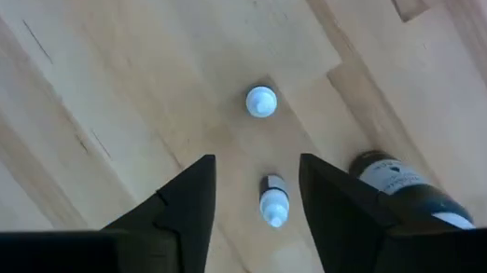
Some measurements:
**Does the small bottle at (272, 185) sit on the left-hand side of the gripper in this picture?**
No

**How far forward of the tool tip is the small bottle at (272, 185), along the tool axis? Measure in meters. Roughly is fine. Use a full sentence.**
The small bottle at (272, 185) lies ahead of the gripper tips, along the gripper axis, by 0.08 meters.

